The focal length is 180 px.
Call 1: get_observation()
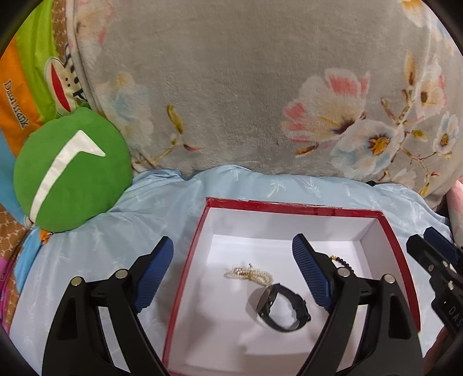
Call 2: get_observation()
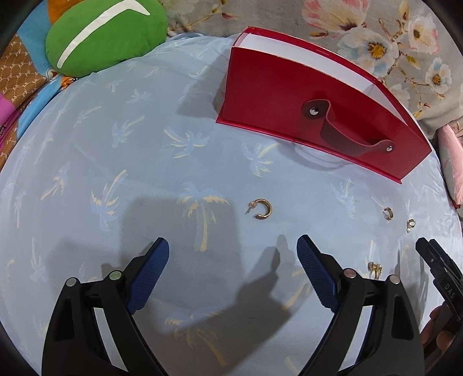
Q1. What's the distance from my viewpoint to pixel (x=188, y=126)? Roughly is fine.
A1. Close to 0.19 metres.

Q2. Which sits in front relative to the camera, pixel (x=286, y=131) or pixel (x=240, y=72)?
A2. Looks like pixel (x=240, y=72).

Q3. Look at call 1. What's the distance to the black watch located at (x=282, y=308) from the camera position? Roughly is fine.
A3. 0.21 metres or so.

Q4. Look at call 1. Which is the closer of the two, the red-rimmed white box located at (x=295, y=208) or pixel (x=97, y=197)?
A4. Closer: the red-rimmed white box located at (x=295, y=208)

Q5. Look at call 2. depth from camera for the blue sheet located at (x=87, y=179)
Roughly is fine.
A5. The camera is 0.14 metres from the blue sheet located at (x=87, y=179).

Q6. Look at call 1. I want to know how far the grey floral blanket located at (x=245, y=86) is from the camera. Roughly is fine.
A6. Approximately 0.28 metres.

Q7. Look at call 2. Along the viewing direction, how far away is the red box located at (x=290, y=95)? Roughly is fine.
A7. Approximately 0.15 metres.

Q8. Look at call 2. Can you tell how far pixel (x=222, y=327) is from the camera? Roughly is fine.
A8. Approximately 0.10 metres.

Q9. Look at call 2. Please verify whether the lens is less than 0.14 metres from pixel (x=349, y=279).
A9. yes

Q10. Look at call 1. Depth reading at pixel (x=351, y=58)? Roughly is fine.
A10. It's roughly 0.19 metres from the lens.

